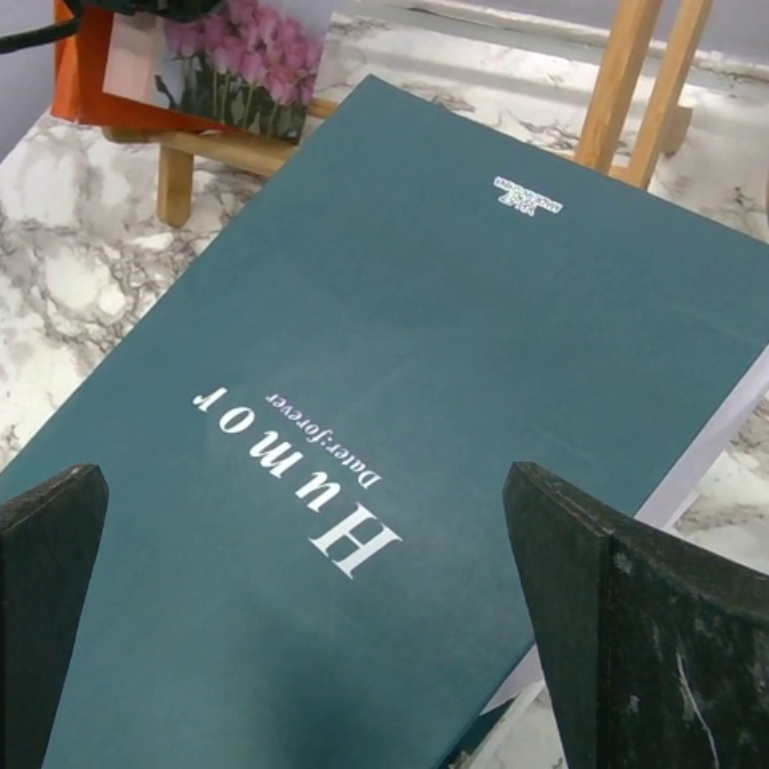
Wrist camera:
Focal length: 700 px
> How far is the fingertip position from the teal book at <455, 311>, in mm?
approx. 90 mm
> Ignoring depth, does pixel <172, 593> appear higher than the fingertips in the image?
no
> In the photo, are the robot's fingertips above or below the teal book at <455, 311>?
below
